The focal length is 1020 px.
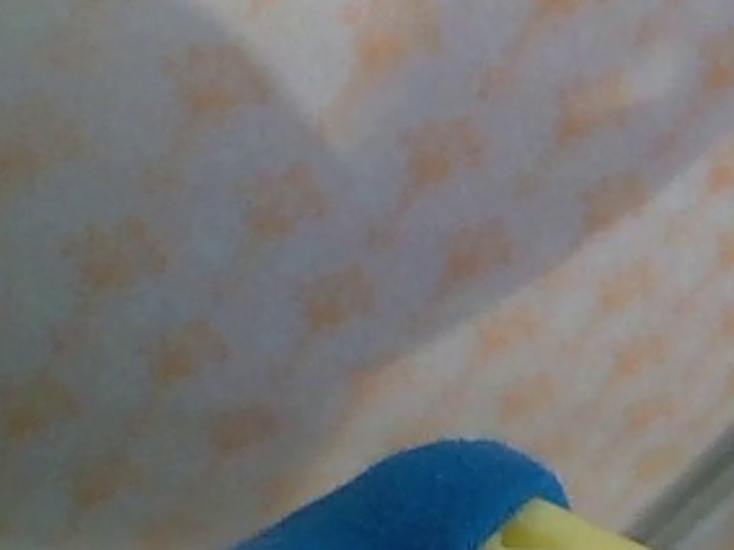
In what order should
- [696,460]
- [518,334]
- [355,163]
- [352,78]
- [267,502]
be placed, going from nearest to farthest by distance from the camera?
1. [352,78]
2. [355,163]
3. [518,334]
4. [267,502]
5. [696,460]

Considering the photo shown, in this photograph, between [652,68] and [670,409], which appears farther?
[670,409]

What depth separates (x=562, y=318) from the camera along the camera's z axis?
0.724 m

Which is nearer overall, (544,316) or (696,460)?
(544,316)

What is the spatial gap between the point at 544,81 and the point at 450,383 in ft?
0.873

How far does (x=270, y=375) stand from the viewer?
2.192ft

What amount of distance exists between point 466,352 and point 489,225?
12.4 cm

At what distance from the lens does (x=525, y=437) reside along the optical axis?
83.0 cm

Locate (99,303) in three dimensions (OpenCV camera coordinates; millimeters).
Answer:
(-146, 14, 574)

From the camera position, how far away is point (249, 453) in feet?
2.370

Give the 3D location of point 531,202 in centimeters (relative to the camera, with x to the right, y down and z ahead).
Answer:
(10.2, -4.5, 62.5)

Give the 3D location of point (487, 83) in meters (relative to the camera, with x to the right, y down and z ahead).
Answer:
(0.066, -0.104, 0.544)

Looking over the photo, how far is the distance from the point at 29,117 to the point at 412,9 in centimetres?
18.8

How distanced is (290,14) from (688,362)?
50.0cm

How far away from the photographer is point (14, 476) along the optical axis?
659 mm

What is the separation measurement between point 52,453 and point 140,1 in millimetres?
325

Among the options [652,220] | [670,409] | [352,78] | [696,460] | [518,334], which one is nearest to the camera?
[352,78]

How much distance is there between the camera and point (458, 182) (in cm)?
59.2

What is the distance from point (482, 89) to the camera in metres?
0.545

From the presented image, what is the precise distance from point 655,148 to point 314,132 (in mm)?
227

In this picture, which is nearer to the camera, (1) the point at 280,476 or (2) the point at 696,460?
(1) the point at 280,476

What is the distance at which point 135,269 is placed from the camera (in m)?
0.564

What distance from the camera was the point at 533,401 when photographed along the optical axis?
2.607ft
